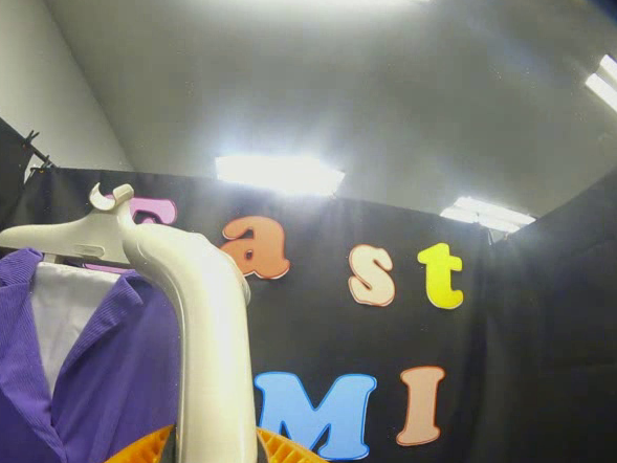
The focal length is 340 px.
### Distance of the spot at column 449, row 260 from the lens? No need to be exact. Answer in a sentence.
The spot at column 449, row 260 sits about 4 feet away.

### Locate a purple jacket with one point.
column 24, row 401

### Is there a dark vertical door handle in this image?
No.

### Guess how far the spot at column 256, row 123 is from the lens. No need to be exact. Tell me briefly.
Looks like 9 feet.

